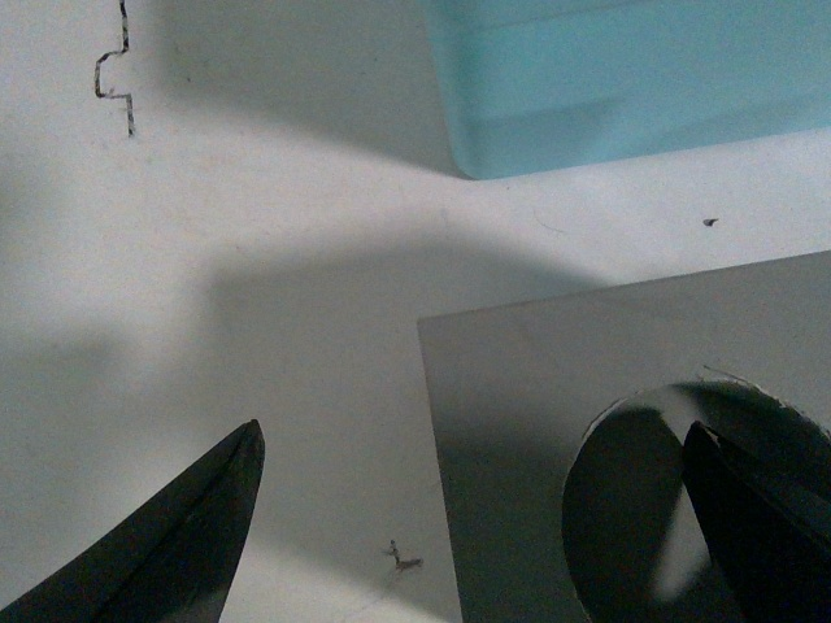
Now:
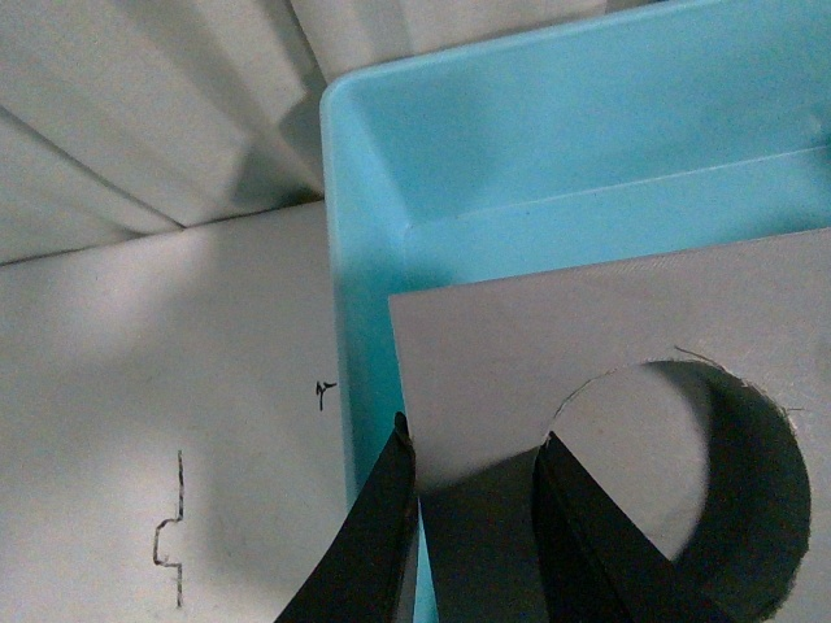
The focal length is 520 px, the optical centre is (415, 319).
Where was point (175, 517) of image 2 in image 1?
[120, 49]
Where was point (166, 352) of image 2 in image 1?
out of view
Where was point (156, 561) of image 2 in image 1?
[99, 94]
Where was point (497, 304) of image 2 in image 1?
moved
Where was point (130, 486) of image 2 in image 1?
[58, 20]
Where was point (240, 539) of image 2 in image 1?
[202, 63]
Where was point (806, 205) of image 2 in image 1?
out of view
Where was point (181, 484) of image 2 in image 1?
[123, 16]
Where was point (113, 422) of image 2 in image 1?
out of view
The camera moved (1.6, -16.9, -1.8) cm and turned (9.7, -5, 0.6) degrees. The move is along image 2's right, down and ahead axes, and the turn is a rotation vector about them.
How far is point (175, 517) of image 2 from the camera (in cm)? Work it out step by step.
In image 1: (120, 49)
Lens distortion: small
Corrected for the turn = (120, 49) rotated by (-9.7, 5, -0.6) degrees = (192, 164)
Shift in y = 164 - 517 = -353 px
Pixels from centre = 164 - 319 = -155 px
Depth = (focal length * move down - pixels from centre * move ahead) / shift = (520 * (-16.9) - (-155) * (-1.8)) / (-353) = (-8788 - 279) / (-353) = -9067 / (-353) = 25.7 cm
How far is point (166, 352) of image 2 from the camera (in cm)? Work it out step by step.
In image 1: out of view, so can't triangulate
Estimated depth ~ 28.4 cm
